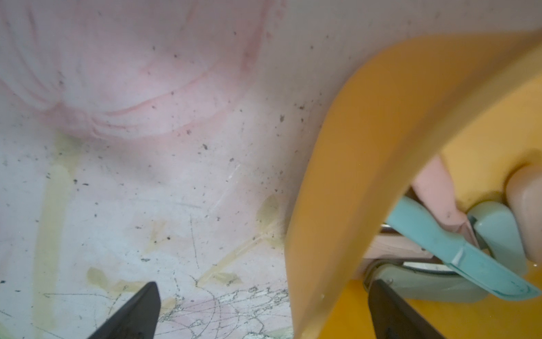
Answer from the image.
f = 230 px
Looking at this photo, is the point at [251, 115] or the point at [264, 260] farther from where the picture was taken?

point at [264, 260]

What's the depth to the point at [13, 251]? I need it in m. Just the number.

0.122

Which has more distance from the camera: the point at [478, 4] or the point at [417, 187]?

point at [417, 187]

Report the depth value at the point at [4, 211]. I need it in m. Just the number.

0.110

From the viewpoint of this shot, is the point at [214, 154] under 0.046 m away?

no

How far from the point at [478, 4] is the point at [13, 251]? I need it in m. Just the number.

0.249

